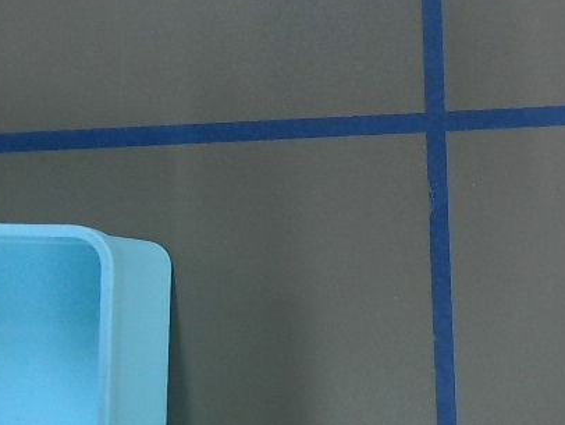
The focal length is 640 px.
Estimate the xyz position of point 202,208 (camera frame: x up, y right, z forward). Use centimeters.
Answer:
(0.2, -4.2, 34.2)

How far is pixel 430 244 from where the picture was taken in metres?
0.328

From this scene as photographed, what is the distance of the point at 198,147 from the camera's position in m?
0.343

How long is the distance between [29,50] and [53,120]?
0.129ft

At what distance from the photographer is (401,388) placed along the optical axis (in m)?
0.328

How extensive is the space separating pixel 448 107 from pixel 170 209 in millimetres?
155

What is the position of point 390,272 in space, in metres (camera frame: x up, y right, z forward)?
(-0.031, 0.056, 0.330)

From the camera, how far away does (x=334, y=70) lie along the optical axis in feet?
1.102

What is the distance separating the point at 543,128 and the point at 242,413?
0.706ft

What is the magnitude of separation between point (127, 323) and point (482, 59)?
0.710ft

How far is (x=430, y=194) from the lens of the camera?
328mm

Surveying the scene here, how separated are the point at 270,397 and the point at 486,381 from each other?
11.3cm

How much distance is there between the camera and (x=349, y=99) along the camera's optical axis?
334 mm

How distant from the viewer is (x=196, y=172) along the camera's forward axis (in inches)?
13.51

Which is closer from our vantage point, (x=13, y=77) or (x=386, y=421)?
(x=386, y=421)

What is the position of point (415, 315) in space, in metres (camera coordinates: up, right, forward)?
(-0.054, 0.069, 0.328)

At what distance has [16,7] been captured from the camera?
1.171 ft

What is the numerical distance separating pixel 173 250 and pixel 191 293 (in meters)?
0.025

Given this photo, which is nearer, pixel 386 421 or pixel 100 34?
pixel 386 421

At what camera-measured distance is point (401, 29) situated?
332 mm
